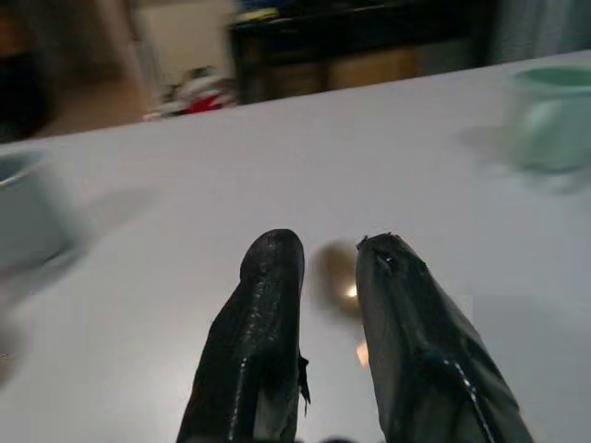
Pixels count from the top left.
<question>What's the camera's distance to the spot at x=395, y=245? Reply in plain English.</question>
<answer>As far as I can tell, the spot at x=395, y=245 is 82 mm from the camera.</answer>
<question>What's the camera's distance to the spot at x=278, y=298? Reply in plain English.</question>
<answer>As far as I can tell, the spot at x=278, y=298 is 70 mm from the camera.</answer>
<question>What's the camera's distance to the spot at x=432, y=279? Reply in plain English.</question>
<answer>As far as I can tell, the spot at x=432, y=279 is 74 mm from the camera.</answer>
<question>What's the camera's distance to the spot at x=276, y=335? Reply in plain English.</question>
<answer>As far as I can tell, the spot at x=276, y=335 is 63 mm from the camera.</answer>
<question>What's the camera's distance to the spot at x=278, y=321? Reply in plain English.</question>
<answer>As far as I can tell, the spot at x=278, y=321 is 65 mm from the camera.</answer>
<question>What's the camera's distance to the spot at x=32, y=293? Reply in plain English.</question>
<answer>As far as I can tell, the spot at x=32, y=293 is 297 mm from the camera.</answer>
